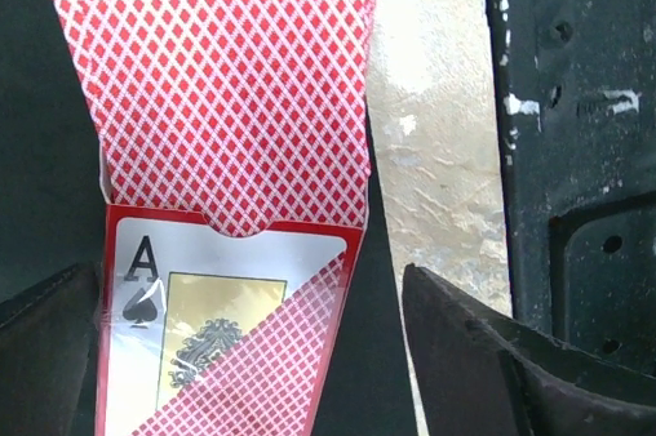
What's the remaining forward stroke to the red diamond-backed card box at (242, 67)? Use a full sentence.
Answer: For the fingertips to be even with the red diamond-backed card box at (242, 67), the arm must advance 26 mm.
